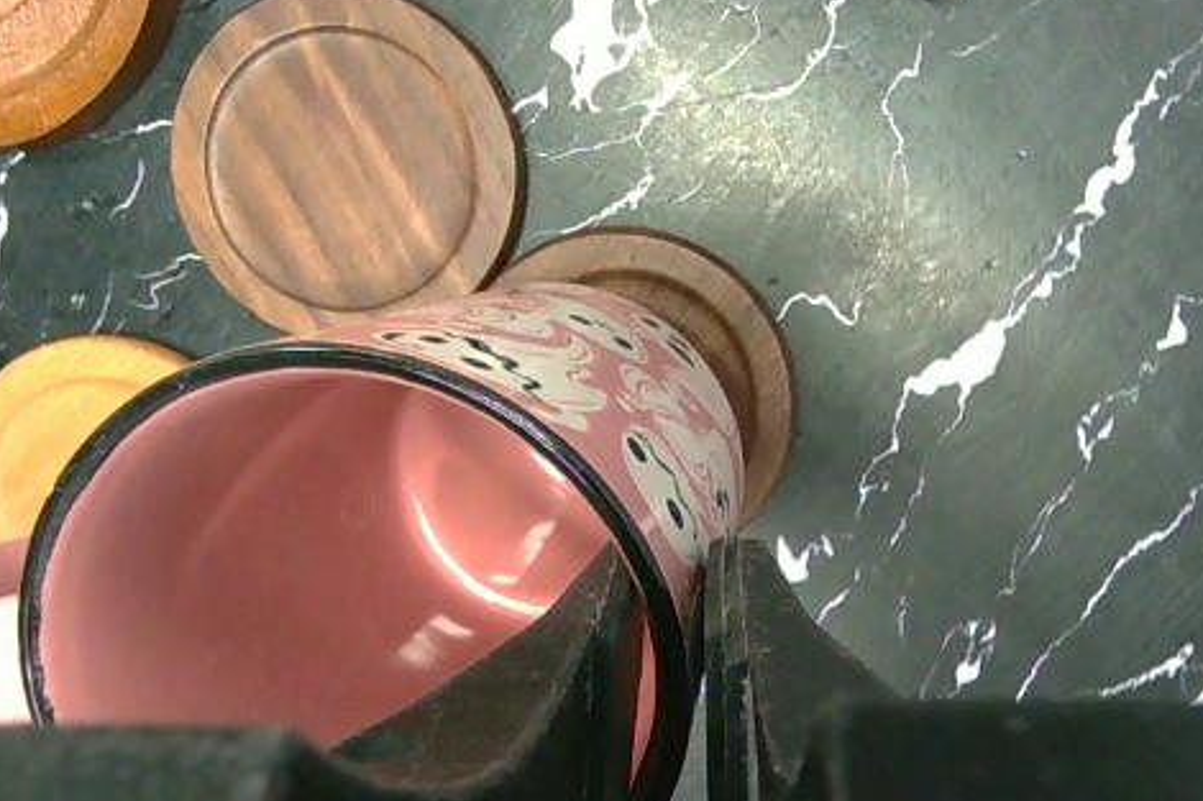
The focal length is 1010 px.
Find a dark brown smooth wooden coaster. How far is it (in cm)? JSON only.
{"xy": [346, 144], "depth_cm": 25.0}
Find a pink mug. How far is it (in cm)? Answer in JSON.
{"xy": [323, 520], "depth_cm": 17.6}
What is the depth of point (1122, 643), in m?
0.271
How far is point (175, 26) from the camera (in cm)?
25.2
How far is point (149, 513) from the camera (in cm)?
13.8
